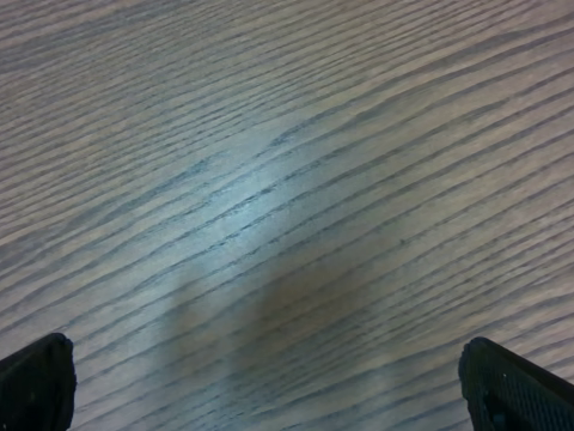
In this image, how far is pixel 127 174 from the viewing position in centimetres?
18.6

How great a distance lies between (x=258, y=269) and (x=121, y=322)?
0.227 ft

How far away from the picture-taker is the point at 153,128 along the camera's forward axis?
18.8cm

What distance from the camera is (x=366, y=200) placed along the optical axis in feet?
0.62

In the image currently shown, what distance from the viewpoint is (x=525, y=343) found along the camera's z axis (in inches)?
7.24

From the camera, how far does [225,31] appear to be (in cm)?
19.4

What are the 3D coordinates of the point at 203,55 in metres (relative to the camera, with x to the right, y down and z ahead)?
(-0.042, -0.080, 0.192)

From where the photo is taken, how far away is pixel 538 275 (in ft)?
0.61

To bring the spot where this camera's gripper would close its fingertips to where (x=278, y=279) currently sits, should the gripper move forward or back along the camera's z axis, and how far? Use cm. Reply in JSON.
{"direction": "forward", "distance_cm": 8.9}

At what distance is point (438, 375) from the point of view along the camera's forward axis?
182mm

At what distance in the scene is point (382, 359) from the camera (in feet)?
0.60

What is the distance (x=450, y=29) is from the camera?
0.644 ft

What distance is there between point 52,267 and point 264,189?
109 mm

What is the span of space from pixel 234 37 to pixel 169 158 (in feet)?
0.23

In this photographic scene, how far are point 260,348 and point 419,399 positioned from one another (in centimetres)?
7.7

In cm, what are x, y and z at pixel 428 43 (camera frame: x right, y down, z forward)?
(7.1, -8.6, 19.5)

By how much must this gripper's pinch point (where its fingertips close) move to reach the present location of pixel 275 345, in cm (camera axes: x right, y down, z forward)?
(-0.3, 2.6, 8.6)

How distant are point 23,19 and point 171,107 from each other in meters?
0.09

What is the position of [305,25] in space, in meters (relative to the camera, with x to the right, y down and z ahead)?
(0.009, -0.096, 0.195)

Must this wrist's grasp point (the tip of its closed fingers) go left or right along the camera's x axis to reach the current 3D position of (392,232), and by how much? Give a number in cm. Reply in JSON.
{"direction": "right", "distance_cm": 5.3}

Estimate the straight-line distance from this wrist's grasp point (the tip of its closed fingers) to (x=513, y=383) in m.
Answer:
0.05

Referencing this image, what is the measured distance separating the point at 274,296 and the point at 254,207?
0.141ft
